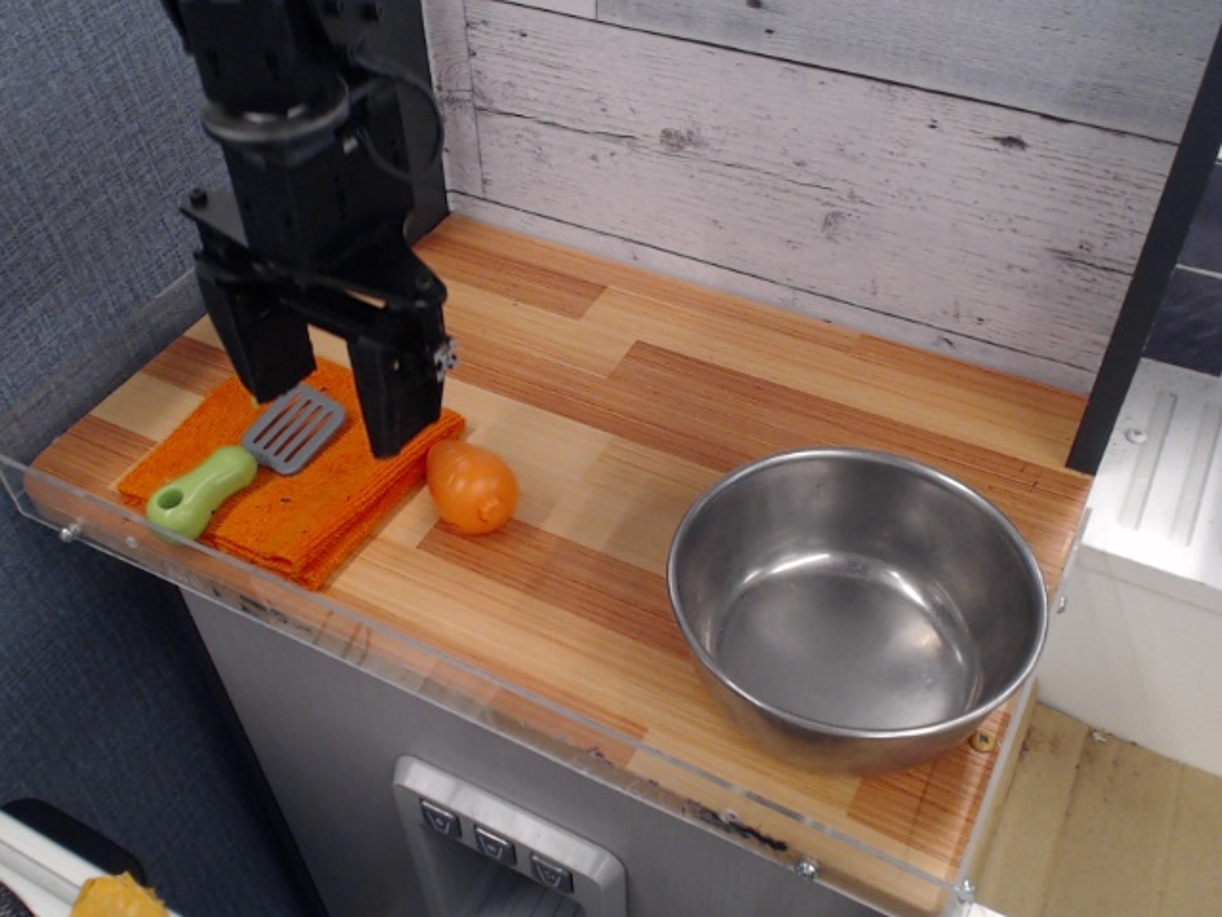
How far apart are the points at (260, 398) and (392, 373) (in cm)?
7.7
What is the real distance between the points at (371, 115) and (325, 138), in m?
0.02
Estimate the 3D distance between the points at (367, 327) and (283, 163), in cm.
5.5
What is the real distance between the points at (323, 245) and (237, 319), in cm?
5.5
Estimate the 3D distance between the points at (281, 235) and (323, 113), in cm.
4.1
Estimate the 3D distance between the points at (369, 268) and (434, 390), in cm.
5.0
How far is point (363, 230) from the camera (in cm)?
34.7
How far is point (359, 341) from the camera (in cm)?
33.8
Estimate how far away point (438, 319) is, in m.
0.35
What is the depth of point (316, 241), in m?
0.33
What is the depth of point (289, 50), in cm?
29.7
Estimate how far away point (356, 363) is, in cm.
34.4
